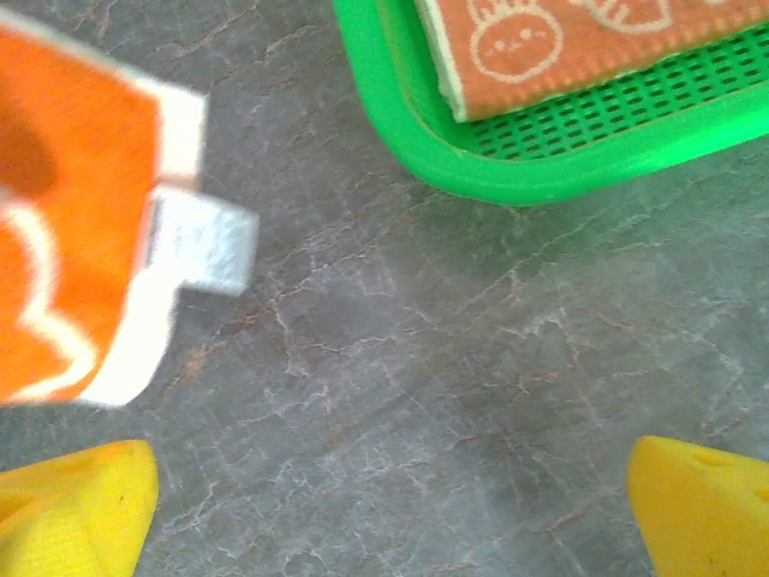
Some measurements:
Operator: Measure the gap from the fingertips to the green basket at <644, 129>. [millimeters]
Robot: Measured at the fingertips, my distance to the green basket at <644, 129> is 144 millimeters.
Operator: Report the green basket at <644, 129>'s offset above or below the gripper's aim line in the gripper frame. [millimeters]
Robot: The up/down offset of the green basket at <644, 129> from the tool axis, in gripper coordinates, is 50 millimeters up.
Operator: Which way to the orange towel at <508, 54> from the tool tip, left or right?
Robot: To reach the orange towel at <508, 54>, the hand has to go right.
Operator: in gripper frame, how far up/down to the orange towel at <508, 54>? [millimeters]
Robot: The gripper's vertical error to the orange towel at <508, 54>, expressed in its own frame, is 74 millimeters up.
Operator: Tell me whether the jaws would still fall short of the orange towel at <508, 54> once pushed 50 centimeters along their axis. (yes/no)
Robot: No.
